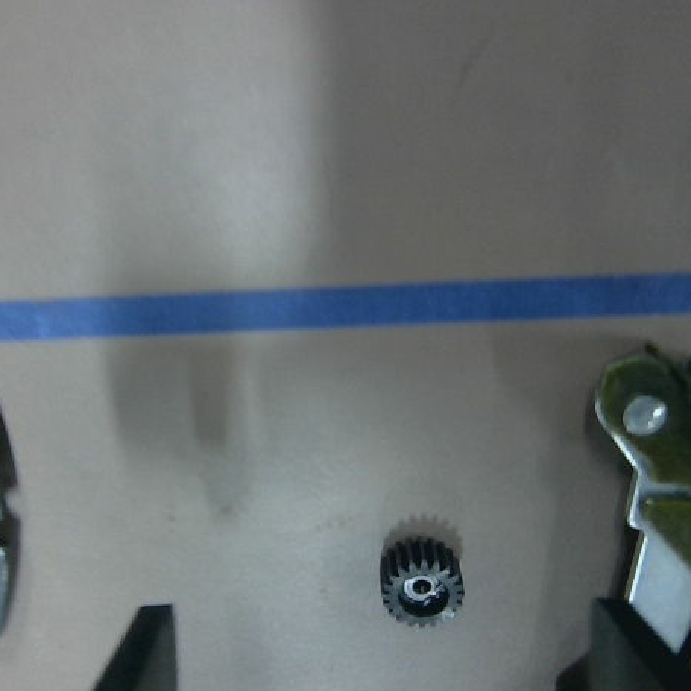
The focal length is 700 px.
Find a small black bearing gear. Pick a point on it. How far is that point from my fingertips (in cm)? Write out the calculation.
Where the fingertips would meet: pixel (379, 619), depth ≈ 16.0 cm
Small black bearing gear: pixel (422, 591), depth ≈ 18.4 cm
Forward = object depth − fingertip depth = 18.4 − 16.0 = 2.4 cm
Right of the fingertips ≈ 1.3 cm
Down from the fingertips ≈ 0.1 cm
Total distance = √(forward² + right² + down²) = √(2.4² + 1.3² + 0.1²) = 2.7 cm
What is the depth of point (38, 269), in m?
0.159
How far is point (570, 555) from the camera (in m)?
0.187
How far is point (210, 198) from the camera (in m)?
0.153
